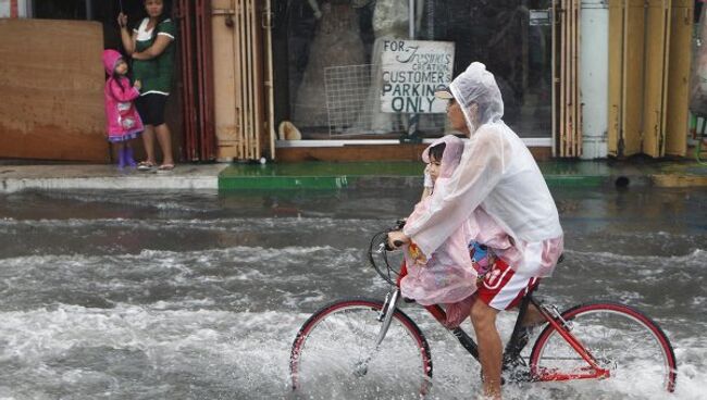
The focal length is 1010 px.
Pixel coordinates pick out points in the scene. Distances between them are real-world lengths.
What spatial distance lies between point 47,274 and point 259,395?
3033 millimetres

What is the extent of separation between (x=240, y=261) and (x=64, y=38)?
17.5ft

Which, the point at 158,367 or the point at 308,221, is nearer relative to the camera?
the point at 158,367

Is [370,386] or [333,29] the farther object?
[333,29]

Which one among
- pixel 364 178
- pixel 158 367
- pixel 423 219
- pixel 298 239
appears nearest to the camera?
pixel 423 219

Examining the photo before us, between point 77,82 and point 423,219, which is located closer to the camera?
point 423,219

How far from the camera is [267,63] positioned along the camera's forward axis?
12148 millimetres

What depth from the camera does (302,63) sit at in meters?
12.6

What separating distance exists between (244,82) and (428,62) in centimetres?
227

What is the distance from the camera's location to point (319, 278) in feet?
24.7

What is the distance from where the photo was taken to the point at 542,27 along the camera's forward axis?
12.2 metres

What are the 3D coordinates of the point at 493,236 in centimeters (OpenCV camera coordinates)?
(64, 17, 462)

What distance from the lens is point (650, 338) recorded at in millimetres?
4914

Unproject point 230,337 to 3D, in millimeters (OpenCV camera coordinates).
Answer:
(-754, 840, 6172)

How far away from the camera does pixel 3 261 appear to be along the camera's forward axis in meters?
8.07

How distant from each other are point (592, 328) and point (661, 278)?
2.53 m

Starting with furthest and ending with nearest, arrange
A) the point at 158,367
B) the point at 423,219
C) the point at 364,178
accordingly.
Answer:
the point at 364,178
the point at 158,367
the point at 423,219

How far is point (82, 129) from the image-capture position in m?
12.3

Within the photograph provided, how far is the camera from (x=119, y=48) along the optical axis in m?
12.6

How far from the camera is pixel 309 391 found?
203 inches

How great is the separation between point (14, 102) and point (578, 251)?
7312 millimetres

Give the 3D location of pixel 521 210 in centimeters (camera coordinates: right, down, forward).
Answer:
(76, 5, 459)

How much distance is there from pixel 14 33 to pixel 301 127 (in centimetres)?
363
